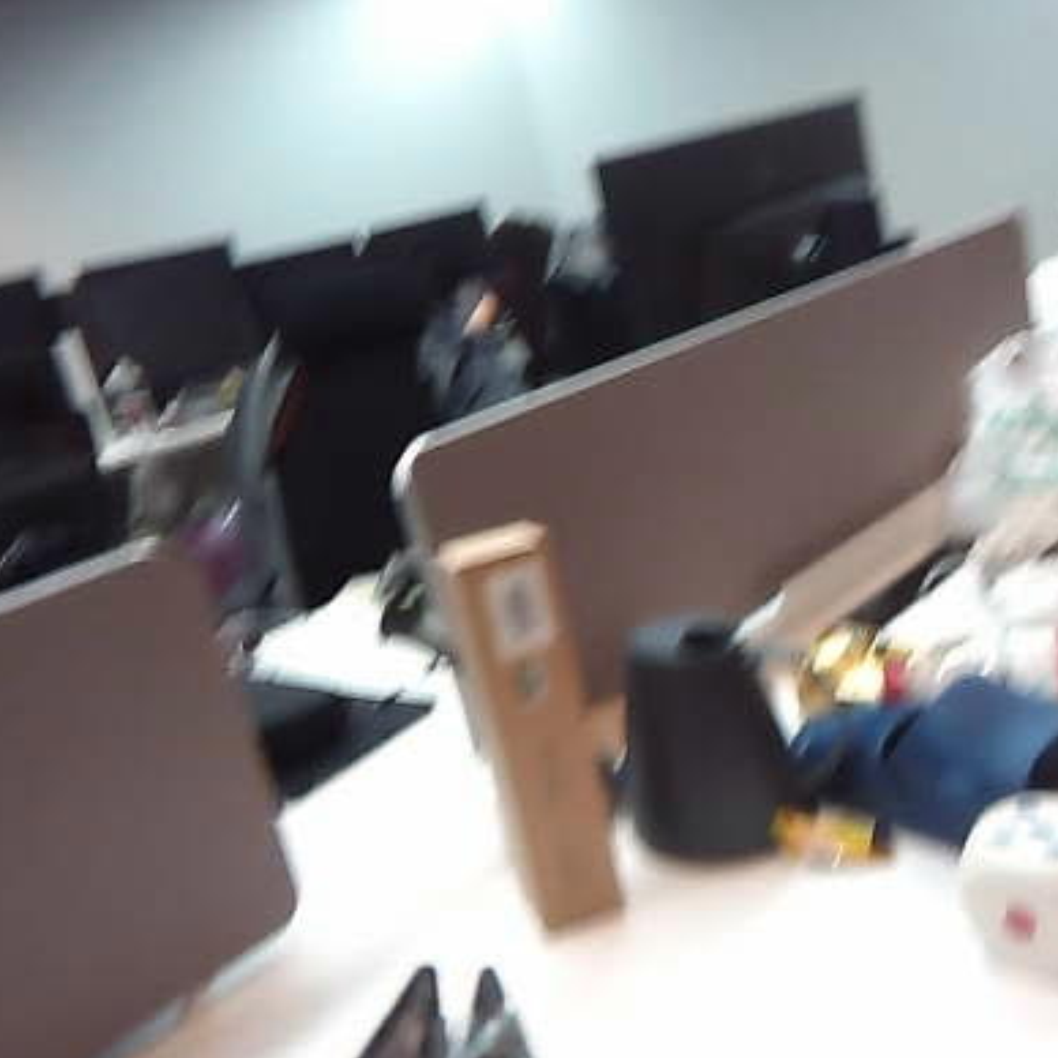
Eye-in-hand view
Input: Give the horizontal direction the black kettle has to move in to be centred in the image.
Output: left
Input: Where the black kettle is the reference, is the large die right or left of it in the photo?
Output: right
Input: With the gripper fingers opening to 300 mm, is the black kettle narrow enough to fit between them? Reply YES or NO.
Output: YES
